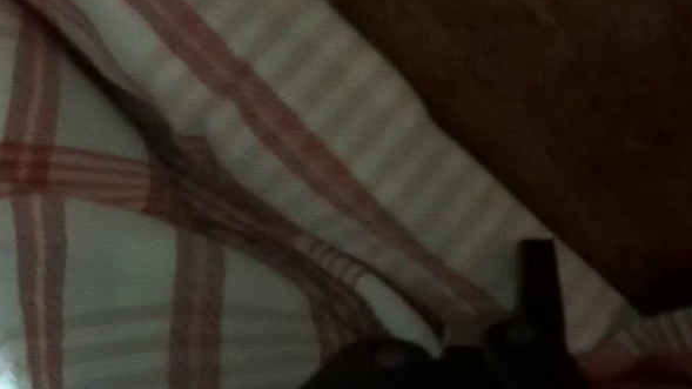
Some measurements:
distance from camera to the point at (275, 277)? Use a full sentence.
Answer:
Looking through the camera, the point at (275, 277) is about 7.3 inches away.
Distance of the point at (395, 66) from the lens? Use a full sentence.
Answer:
The camera sees the point at (395, 66) at a depth of 6.7 inches.
Give a pixel on the towel, and its distance along the optical axis in inches.
Answer:
(126, 226), 7.0 inches
